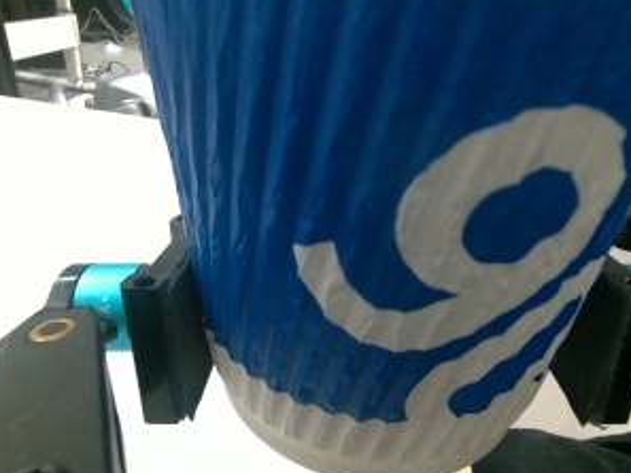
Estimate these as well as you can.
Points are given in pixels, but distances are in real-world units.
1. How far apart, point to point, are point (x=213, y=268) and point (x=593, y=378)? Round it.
0.07 m
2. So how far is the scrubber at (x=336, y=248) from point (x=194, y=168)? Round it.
no scrubber in this image
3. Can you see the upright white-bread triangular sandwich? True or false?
false
